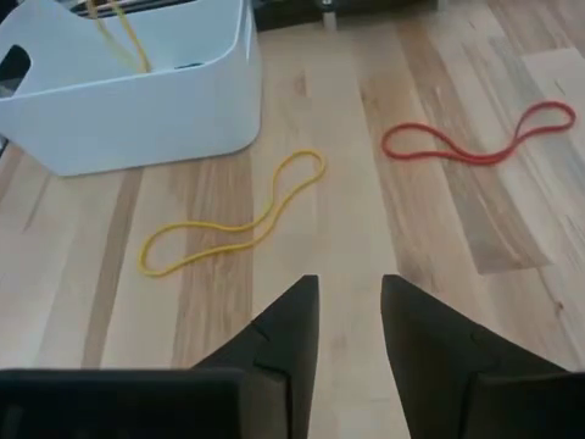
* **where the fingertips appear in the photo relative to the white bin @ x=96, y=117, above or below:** Below.
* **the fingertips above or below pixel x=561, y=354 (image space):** Above.
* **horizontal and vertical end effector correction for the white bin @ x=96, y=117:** Left 6.2 inches, up 1.1 inches.
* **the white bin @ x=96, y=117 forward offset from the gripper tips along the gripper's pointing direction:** 6.9 inches.
